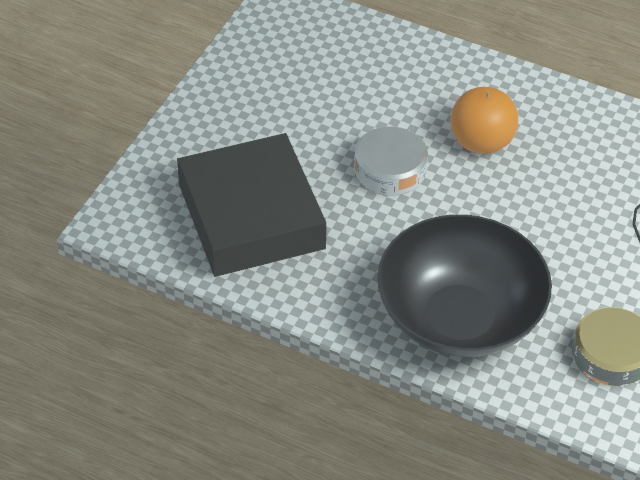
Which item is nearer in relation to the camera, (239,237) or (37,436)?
(239,237)

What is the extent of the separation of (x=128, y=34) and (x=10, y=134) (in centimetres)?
32.7

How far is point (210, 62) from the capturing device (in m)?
2.050

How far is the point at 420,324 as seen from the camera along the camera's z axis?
1.783 m

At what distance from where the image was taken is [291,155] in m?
1.886

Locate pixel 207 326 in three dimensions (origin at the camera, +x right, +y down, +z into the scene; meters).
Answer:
(-0.183, 0.141, 2.684)

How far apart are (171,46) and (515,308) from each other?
1.474 m

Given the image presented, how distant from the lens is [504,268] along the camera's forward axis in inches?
71.49

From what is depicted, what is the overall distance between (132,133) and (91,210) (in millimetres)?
1086

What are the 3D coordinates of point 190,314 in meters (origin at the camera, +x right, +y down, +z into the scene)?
(-0.212, 0.122, 2.700)

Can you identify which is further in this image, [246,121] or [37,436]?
[37,436]

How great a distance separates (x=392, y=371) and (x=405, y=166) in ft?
0.876

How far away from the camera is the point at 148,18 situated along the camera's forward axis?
3159 mm

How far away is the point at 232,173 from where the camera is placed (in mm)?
1867

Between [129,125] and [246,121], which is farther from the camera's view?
[129,125]

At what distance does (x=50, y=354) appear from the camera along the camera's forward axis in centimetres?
264.4

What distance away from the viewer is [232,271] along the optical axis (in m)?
1.831

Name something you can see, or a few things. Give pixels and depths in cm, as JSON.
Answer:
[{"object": "box", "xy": [251, 204], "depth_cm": 183.7}]
